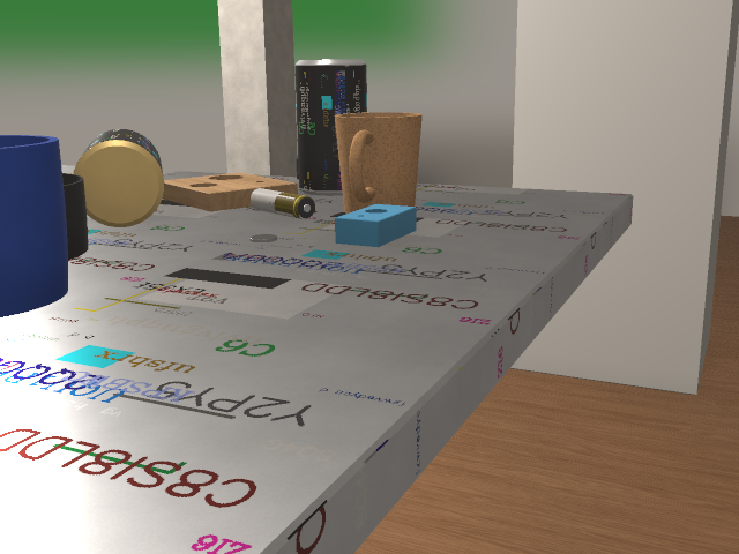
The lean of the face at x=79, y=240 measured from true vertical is 3°.
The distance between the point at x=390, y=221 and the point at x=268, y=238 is 86 mm.
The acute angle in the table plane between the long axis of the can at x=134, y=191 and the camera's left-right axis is 75°.
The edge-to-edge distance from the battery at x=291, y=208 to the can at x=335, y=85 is 74 mm.
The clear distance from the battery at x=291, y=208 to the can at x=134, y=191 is 71 mm.
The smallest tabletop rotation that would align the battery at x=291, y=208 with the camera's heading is 42°.
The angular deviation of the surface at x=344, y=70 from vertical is 0°.
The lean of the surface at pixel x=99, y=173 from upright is 0°.
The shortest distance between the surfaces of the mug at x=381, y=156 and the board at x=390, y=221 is 14 mm.
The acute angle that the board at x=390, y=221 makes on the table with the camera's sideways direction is 63°.
